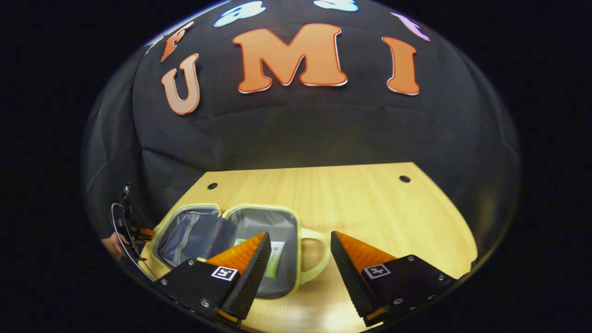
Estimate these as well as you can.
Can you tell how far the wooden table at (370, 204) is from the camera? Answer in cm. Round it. Approx. 43cm
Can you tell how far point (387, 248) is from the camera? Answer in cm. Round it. Approx. 29cm
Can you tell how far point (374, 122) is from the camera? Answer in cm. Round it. Approx. 46cm
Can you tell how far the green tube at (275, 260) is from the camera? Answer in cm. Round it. Approx. 28cm
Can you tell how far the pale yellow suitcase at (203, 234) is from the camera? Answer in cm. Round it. Approx. 28cm
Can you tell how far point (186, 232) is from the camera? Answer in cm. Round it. Approx. 29cm
